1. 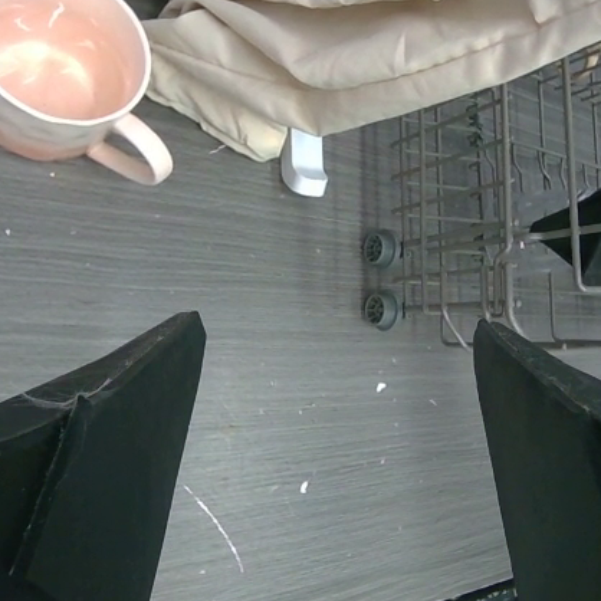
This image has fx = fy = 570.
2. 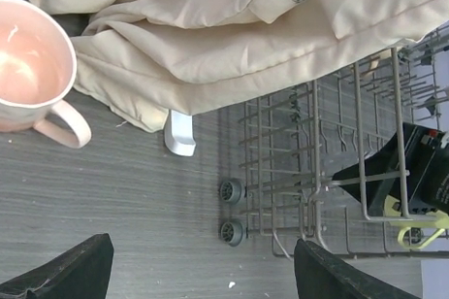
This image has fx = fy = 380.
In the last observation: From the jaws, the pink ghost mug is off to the left as seen in the photo.
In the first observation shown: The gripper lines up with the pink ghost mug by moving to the left.
